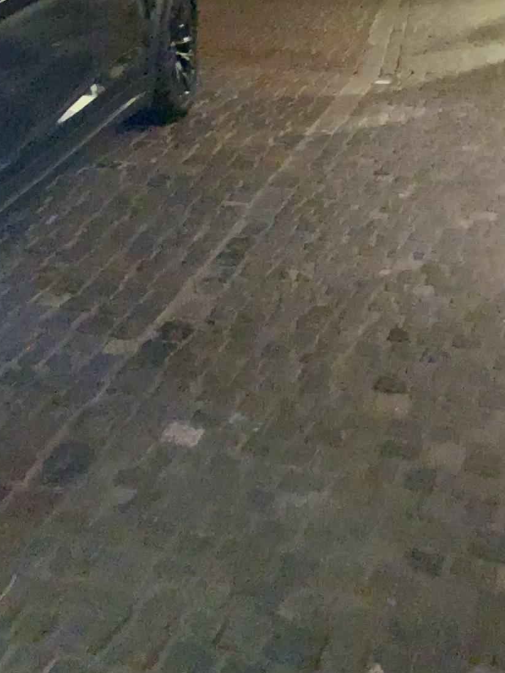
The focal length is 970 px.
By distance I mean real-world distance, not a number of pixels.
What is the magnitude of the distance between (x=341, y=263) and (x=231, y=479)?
1.37 m

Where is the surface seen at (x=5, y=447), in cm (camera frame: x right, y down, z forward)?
(-61, 28, 244)

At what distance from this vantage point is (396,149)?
480cm

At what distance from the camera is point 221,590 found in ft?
6.47

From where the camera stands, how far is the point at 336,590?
1965mm

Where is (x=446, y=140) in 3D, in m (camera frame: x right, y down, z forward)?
(1.00, -1.01, 4.94)

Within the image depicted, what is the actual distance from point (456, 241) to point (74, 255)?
1.43 metres

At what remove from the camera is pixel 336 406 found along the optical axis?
2.61 metres

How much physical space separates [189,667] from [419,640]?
17.1 inches

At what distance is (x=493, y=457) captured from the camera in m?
2.39

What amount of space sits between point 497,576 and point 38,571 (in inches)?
37.2

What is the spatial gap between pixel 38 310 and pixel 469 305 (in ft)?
4.58

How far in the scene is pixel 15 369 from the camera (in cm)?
278

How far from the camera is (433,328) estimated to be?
3.03 metres

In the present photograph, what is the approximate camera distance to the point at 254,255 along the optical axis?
11.7 ft

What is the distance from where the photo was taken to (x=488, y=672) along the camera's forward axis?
69.1 inches

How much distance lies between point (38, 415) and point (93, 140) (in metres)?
2.31

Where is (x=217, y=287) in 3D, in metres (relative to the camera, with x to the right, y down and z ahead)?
(-0.12, -0.17, 3.30)
